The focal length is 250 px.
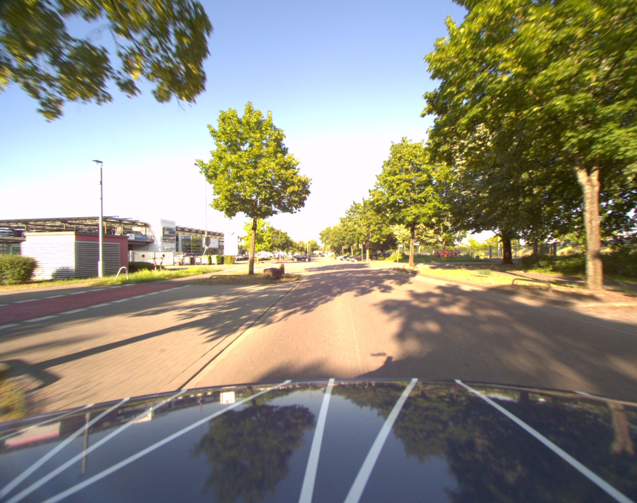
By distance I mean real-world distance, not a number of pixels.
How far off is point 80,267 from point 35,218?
47.9 m

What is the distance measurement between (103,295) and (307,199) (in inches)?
426

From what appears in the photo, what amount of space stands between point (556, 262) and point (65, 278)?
97.1ft

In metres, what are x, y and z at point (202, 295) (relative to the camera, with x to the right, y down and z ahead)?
(-4.53, 1.73, 9.96)

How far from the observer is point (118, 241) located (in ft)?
62.4

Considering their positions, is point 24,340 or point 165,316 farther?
point 165,316

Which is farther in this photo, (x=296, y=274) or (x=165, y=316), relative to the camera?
(x=296, y=274)

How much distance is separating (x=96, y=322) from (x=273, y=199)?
11.8m

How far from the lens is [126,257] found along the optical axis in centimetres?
1962

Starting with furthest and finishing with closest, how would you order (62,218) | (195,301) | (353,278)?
(62,218), (353,278), (195,301)

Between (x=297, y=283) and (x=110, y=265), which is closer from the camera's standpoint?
(x=297, y=283)

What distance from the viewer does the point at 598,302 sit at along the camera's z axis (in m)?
6.30

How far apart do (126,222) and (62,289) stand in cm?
4588

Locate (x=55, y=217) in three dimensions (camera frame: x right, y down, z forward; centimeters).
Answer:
(-4666, -600, 4672)

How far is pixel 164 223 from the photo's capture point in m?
55.1

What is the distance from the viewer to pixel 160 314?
22.9ft

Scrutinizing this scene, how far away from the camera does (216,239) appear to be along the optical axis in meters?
68.3

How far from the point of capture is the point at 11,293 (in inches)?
438

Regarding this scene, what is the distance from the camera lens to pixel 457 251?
38.8 meters

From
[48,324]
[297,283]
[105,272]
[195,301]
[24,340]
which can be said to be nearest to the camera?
[24,340]

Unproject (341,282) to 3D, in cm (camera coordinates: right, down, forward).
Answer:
(134, 175, 1367)

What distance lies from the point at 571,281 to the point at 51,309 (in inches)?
791

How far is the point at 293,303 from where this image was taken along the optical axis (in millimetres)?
8413
